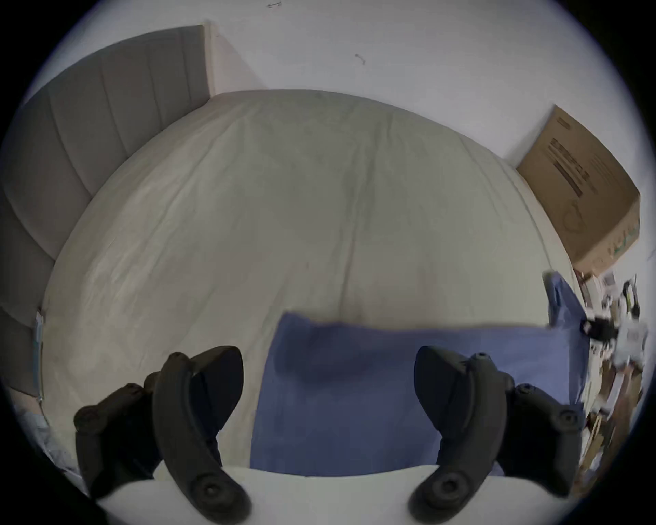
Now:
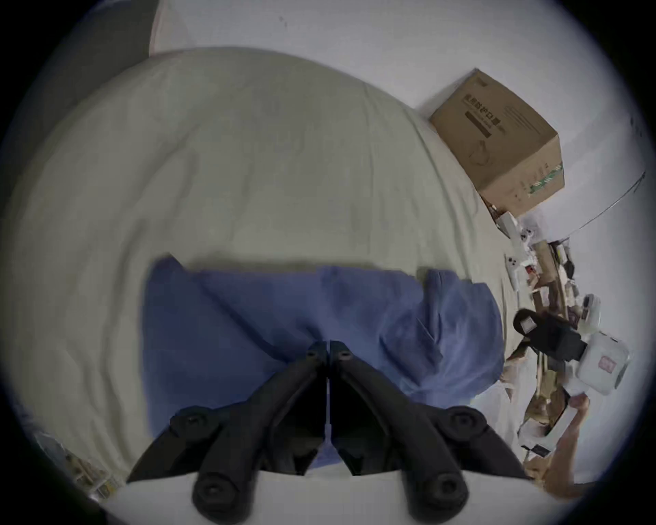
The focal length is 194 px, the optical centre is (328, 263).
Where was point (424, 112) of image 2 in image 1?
[513, 161]
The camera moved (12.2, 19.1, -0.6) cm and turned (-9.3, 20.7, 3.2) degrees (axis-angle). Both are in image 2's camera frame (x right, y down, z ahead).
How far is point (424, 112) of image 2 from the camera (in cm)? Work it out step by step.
Same point in image 1: (513, 161)
Lens distortion: too large to triangulate
Estimated depth ≈ 81.3 cm
